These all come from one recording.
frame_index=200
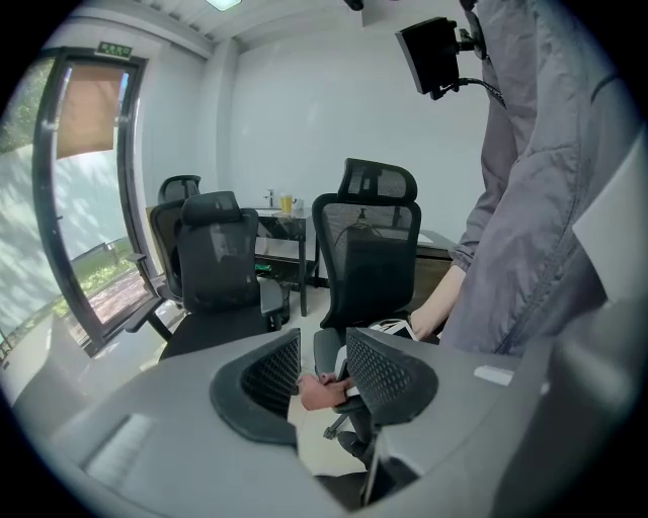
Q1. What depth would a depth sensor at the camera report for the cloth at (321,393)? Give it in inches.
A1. 9.2

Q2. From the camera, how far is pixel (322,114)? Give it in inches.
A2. 43.2

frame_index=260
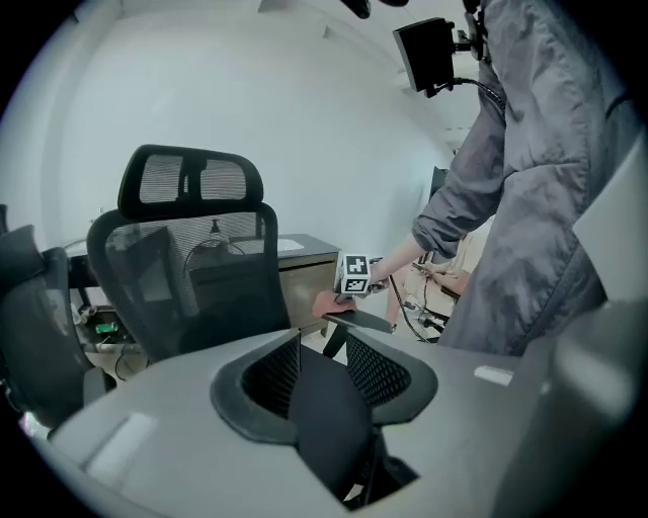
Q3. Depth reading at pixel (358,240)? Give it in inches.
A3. 67.4

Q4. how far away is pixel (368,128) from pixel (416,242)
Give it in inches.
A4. 67.7

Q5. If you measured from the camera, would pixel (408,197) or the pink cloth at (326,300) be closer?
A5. pink cloth at (326,300)

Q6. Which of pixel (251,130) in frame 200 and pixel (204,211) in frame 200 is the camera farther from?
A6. pixel (251,130) in frame 200

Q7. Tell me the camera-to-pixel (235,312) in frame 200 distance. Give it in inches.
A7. 29.2

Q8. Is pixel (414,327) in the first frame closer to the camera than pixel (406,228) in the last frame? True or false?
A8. True

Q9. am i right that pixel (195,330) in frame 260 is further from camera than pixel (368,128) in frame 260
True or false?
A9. False

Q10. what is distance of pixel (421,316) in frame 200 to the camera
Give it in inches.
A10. 9.1

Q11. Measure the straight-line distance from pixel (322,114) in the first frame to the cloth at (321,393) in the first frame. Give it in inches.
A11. 69.9

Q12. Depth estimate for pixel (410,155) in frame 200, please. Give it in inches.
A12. 42.6

